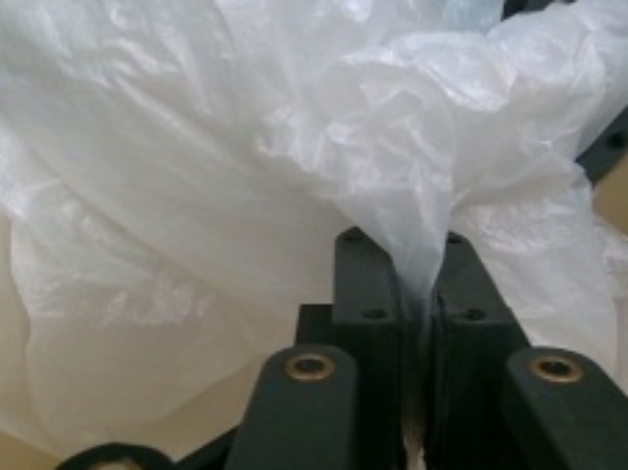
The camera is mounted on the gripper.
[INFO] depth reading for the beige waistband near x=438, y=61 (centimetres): not found
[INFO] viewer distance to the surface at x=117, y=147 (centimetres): 10
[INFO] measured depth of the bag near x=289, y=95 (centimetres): 10
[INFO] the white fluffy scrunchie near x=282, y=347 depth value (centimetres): no white fluffy scrunchie in this image
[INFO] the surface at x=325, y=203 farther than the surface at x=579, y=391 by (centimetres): 4
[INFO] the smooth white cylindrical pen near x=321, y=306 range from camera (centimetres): no smooth white cylindrical pen in view
